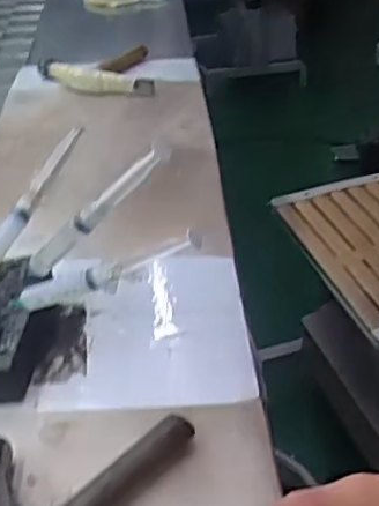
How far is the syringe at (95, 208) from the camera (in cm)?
51.0
